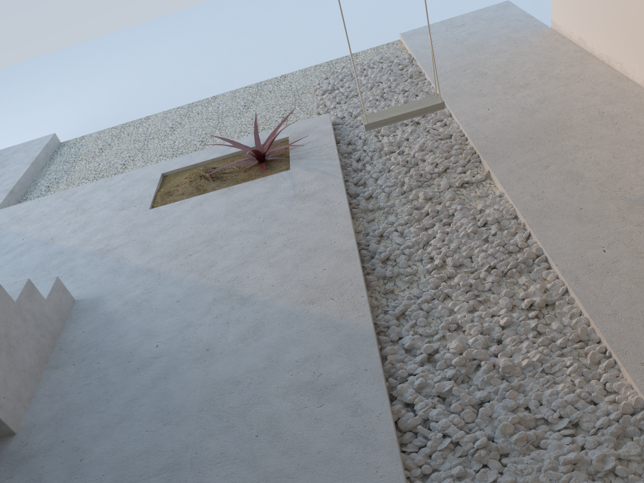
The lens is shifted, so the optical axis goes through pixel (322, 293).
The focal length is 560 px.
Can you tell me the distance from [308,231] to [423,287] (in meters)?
0.77

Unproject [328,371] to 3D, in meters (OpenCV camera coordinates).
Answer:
(0.03, 0.31, 2.24)

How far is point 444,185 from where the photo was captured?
127 inches

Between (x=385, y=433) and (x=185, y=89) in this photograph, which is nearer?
(x=385, y=433)

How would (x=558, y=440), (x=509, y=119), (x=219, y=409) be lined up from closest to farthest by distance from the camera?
(x=558, y=440) → (x=219, y=409) → (x=509, y=119)

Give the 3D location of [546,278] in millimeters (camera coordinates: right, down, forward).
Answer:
(992, -66, 2449)

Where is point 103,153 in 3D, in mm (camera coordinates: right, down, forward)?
(-2093, -1349, 5317)

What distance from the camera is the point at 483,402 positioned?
2.05 metres

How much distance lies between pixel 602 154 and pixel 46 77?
1239 centimetres

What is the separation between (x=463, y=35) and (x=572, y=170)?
260 cm

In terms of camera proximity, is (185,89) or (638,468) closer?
(638,468)

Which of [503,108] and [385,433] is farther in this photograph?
[503,108]

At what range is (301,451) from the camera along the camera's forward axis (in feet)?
6.50

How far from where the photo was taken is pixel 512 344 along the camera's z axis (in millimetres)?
2192

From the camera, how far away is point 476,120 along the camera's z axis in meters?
3.66

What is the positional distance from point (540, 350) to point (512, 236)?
0.81 meters

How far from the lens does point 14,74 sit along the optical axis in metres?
13.3

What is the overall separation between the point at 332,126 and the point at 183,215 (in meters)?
1.33

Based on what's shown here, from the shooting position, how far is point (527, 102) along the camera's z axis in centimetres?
366

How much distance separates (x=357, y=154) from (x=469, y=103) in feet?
2.87

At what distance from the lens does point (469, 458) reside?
6.20ft

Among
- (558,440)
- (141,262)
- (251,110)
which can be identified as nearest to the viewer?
(558,440)

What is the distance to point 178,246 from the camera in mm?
3332
